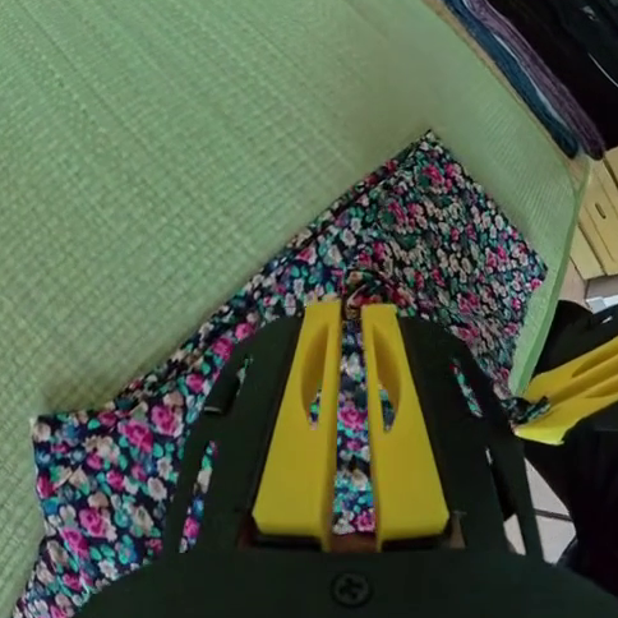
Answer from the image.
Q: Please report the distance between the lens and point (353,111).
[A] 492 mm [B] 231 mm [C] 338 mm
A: C
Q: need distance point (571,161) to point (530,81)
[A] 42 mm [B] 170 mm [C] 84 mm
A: B
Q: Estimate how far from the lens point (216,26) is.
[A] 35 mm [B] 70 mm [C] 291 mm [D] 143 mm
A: C
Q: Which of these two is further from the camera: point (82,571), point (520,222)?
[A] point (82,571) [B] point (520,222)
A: B
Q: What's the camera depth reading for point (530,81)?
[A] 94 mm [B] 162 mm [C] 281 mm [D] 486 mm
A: D
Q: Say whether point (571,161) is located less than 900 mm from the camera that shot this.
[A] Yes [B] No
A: A
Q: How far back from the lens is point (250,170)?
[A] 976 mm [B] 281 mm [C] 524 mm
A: B
